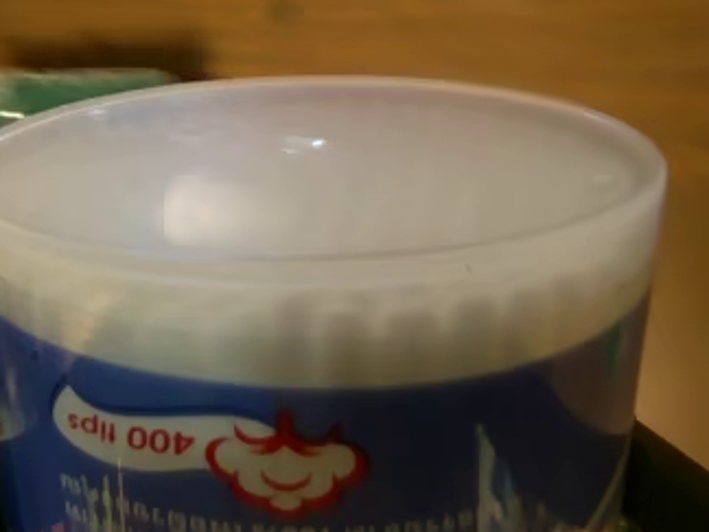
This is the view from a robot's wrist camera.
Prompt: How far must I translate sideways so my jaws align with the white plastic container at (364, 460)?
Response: Right by 0.2 inches

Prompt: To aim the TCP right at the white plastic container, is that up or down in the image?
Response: Up

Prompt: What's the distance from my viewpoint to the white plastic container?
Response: 1.8 inches

